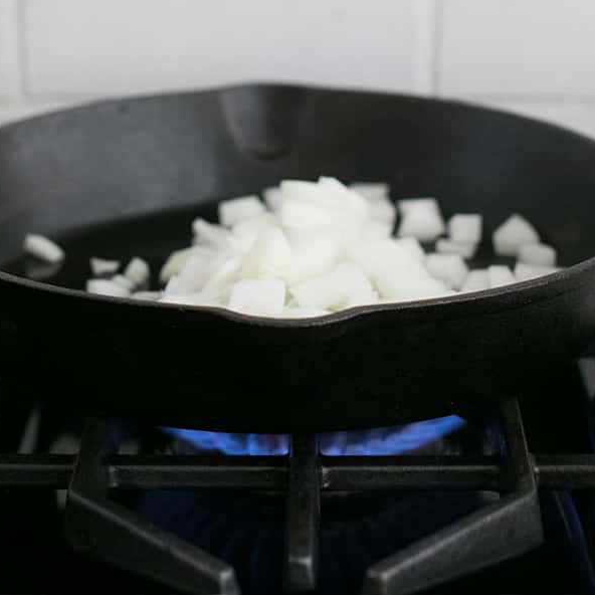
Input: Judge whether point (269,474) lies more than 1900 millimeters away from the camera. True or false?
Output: False.
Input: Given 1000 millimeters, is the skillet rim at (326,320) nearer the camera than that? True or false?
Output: True.
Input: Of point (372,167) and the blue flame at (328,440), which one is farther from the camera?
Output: Point (372,167).
